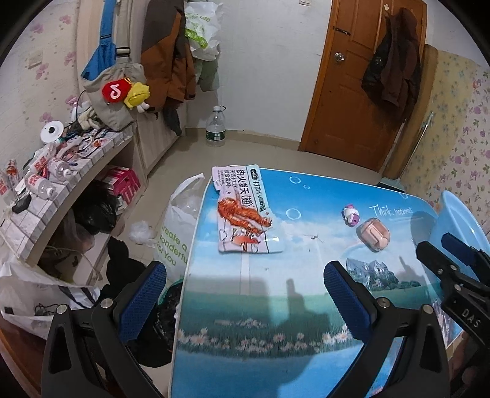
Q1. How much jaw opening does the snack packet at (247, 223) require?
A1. 6.6 cm.

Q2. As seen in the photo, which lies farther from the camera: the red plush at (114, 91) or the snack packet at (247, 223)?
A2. The red plush.

